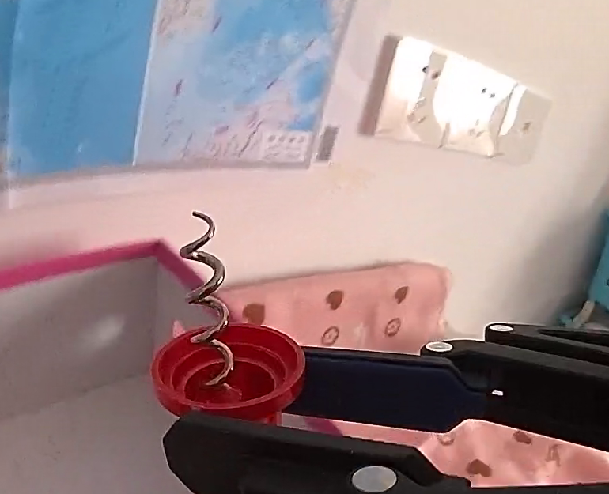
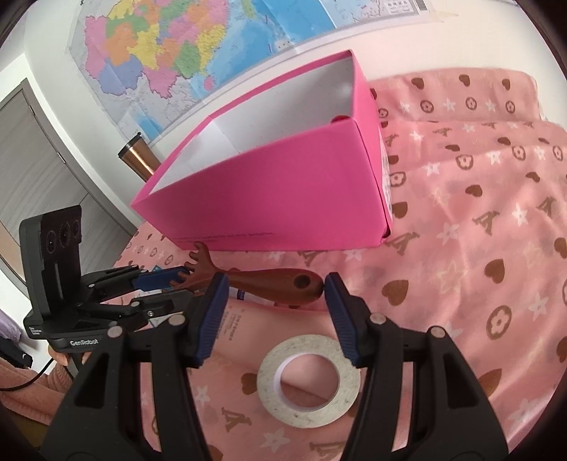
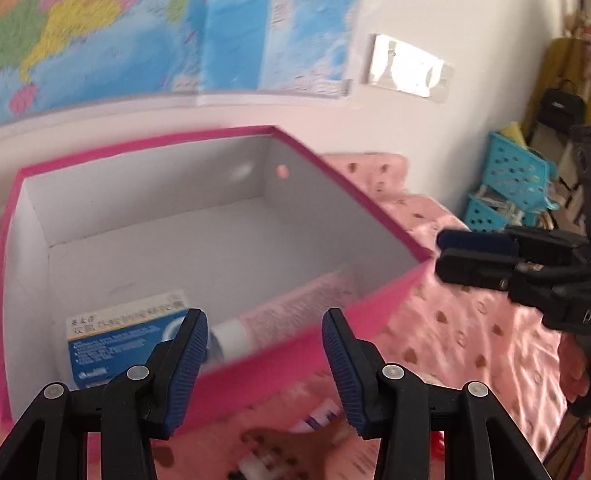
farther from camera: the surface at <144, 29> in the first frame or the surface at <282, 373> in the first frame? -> Of the surface at <144, 29> in the first frame and the surface at <282, 373> in the first frame, the more distant from the viewpoint is the surface at <144, 29> in the first frame.
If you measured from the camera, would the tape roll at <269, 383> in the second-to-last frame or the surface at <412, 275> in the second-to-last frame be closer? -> When the tape roll at <269, 383> in the second-to-last frame and the surface at <412, 275> in the second-to-last frame are compared by distance to the camera, the closer is the tape roll at <269, 383> in the second-to-last frame.
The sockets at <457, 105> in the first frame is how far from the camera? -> The camera's distance to the sockets at <457, 105> in the first frame comes out to 40.8 centimeters.
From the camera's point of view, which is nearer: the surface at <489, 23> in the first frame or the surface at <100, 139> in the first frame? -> From the camera's viewpoint, the closer of the surface at <489, 23> in the first frame and the surface at <100, 139> in the first frame is the surface at <100, 139> in the first frame.
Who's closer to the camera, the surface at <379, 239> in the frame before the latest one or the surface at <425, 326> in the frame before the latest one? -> Out of the surface at <379, 239> in the frame before the latest one and the surface at <425, 326> in the frame before the latest one, closest to the camera is the surface at <425, 326> in the frame before the latest one.
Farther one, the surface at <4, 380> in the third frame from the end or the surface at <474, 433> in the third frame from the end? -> Given the surface at <4, 380> in the third frame from the end and the surface at <474, 433> in the third frame from the end, the farther one from the lens is the surface at <474, 433> in the third frame from the end.
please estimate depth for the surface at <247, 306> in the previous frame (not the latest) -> The depth of the surface at <247, 306> in the previous frame (not the latest) is 15.5 centimeters.
